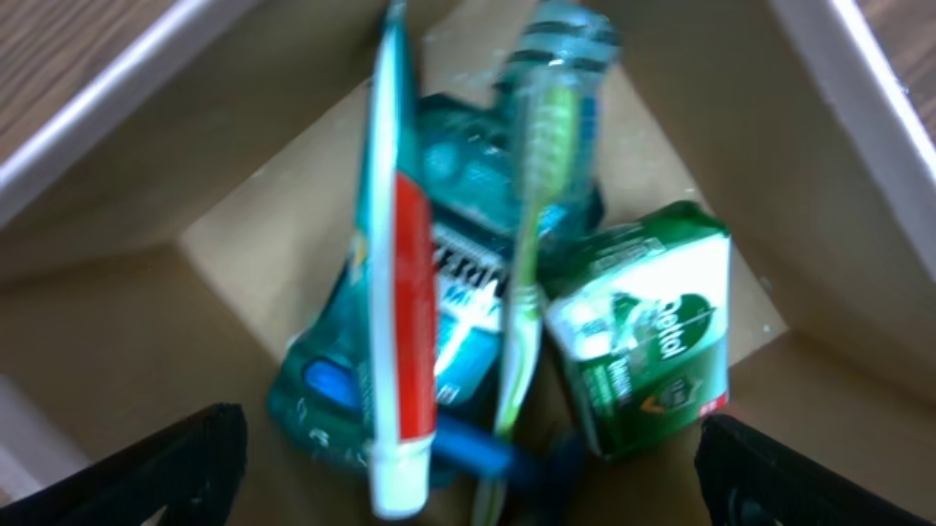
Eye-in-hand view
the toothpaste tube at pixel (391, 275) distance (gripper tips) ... 51 mm.
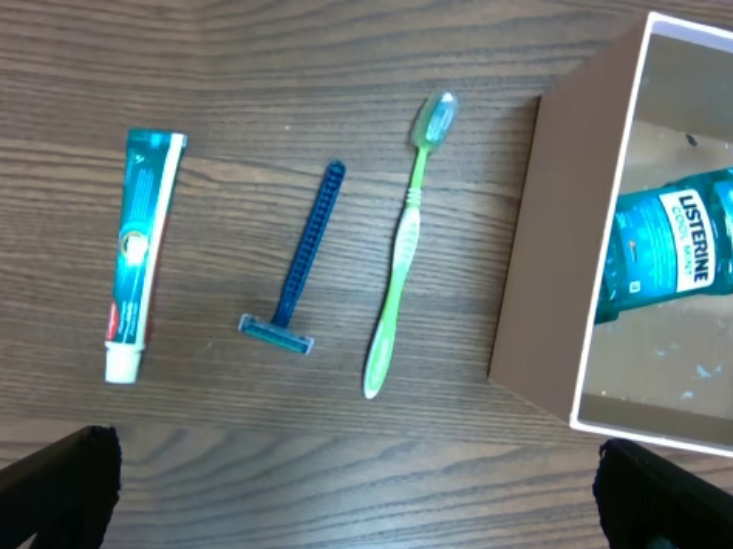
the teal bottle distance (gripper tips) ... 280 mm.
